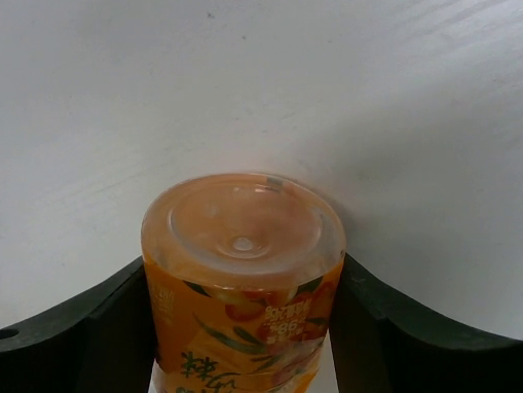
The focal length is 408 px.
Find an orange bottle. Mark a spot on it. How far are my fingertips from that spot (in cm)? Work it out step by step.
Where the fingertips would meet: at (245, 255), depth ≈ 14.9 cm
Orange bottle: at (243, 293), depth ≈ 9.7 cm
Ahead = object depth − fingertip depth = 9.7 − 14.9 = -5.2 cm
Right of the fingertips ≈ 0.1 cm
Down from the fingertips ≈ 0.2 cm
Total distance = √(ahead² + right² + down²) = √((-5.2)² + 0.1² + 0.2²) = 5.2 cm
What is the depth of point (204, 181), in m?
0.139
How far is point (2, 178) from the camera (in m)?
0.242
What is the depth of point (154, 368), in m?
0.125
